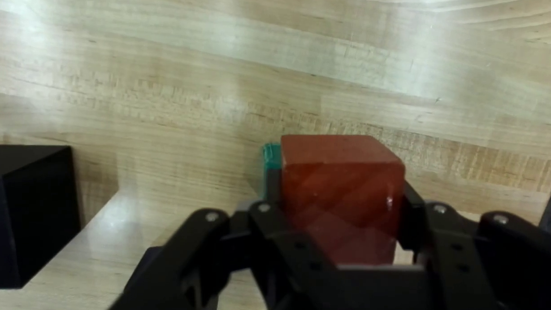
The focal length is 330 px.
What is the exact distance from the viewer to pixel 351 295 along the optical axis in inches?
2.91

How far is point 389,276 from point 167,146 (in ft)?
0.609

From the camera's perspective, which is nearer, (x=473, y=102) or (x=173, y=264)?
(x=173, y=264)

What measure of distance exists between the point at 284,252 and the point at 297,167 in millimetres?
48

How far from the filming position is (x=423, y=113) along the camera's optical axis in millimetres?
238

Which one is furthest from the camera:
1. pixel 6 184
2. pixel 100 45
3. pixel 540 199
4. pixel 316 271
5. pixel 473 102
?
pixel 540 199

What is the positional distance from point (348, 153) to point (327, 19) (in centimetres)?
11.8

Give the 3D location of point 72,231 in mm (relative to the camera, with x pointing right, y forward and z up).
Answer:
(-145, 235, -55)

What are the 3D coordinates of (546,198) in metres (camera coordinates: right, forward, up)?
(0.213, 0.260, -0.034)

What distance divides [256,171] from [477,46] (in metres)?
0.178

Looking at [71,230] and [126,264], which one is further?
[126,264]

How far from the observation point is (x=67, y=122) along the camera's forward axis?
0.751ft

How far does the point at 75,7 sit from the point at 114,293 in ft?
0.699

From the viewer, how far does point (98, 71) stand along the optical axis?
0.221 meters

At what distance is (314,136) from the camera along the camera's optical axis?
170 mm

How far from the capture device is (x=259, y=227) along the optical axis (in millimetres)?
111

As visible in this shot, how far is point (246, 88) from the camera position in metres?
0.228

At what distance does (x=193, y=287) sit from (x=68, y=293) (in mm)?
235

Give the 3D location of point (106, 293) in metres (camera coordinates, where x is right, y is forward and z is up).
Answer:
(-0.135, 0.264, -0.111)

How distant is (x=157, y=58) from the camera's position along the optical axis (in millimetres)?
221

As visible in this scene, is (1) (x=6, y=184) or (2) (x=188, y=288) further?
(1) (x=6, y=184)

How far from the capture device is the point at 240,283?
0.880 feet

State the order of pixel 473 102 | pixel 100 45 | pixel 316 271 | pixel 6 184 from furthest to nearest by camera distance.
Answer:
pixel 473 102 → pixel 100 45 → pixel 6 184 → pixel 316 271
